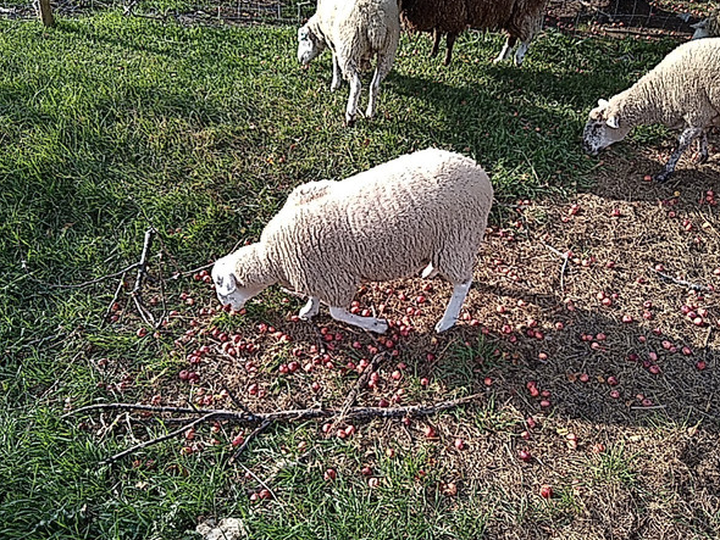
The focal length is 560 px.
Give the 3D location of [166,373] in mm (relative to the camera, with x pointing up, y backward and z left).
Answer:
(-609, -3301, 1136)

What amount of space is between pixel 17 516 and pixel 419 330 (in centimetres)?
230

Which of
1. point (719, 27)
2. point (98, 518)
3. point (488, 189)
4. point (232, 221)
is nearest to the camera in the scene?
point (98, 518)

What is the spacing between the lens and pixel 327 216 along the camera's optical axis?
3.03 metres

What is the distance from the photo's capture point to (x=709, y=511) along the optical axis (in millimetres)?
2770

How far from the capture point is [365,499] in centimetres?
277

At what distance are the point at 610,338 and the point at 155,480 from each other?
2.77m

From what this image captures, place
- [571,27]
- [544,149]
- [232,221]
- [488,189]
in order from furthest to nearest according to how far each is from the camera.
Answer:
[571,27]
[544,149]
[232,221]
[488,189]

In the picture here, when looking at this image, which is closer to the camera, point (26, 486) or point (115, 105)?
point (26, 486)

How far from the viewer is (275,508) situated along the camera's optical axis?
272 cm

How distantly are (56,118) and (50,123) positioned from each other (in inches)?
3.4

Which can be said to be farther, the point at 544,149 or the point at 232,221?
the point at 544,149

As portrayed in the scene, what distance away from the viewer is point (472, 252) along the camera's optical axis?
10.5ft

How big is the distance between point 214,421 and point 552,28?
6660 millimetres

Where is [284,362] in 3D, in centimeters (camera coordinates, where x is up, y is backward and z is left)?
(-56, -340, 45)

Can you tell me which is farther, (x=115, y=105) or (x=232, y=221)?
(x=115, y=105)

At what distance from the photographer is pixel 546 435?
306 centimetres

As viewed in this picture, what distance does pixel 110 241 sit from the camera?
158 inches

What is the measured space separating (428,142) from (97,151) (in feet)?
9.44

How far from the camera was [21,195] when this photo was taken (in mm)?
4237

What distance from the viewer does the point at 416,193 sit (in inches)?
118

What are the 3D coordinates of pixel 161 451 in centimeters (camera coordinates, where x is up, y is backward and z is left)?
(-94, -291, 103)

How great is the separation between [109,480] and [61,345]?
1038mm
